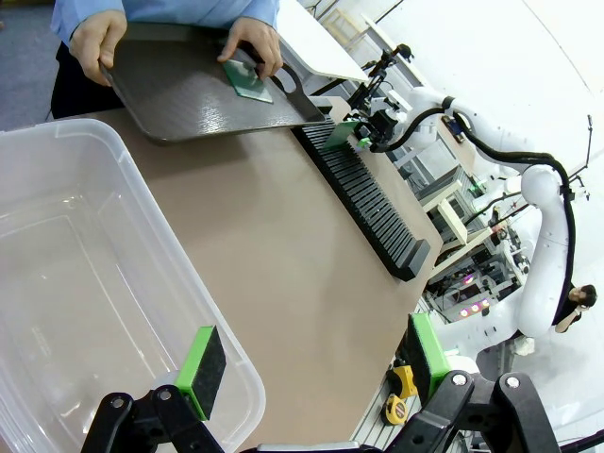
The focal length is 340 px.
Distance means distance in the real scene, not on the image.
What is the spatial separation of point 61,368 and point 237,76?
20.50 inches

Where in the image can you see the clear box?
[76, 283]

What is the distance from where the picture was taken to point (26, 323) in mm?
239

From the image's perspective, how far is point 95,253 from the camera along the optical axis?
0.327 m

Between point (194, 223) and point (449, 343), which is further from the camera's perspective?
point (449, 343)

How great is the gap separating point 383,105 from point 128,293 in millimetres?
794

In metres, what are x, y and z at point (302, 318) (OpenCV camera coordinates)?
(0.001, 0.129, 0.496)

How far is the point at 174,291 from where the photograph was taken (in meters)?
0.307

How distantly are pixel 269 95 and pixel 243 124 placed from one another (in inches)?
5.89

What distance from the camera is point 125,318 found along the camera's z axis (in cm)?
31.9

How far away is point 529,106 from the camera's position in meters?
3.075

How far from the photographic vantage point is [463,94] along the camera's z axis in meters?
3.350

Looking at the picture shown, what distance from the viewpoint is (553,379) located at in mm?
2680

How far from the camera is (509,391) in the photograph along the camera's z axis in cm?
7.9

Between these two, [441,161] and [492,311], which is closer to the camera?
[492,311]

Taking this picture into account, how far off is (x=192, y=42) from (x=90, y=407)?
57.6cm

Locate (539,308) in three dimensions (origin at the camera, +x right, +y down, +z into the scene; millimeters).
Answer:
(600, 193, 704)

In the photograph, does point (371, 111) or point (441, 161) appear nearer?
point (371, 111)
